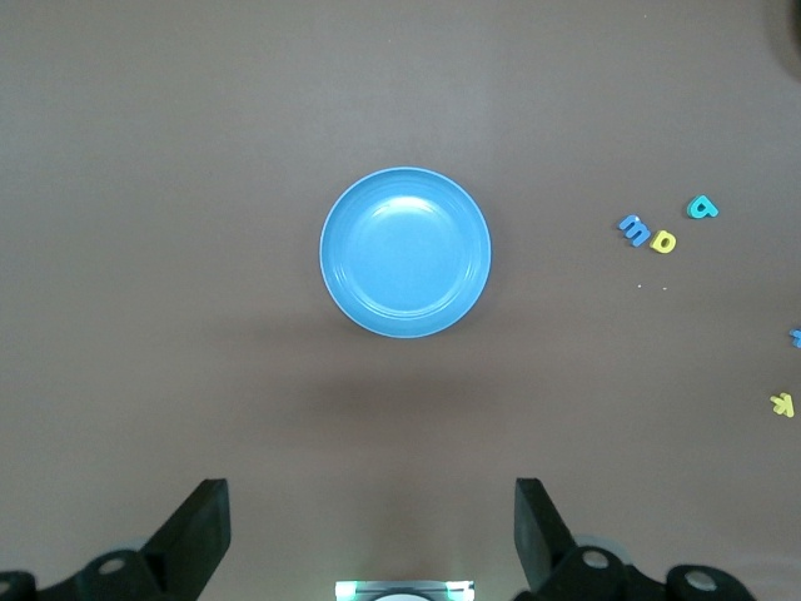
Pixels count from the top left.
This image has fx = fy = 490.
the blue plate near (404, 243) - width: 20 centimeters
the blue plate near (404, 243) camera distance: 58 centimeters
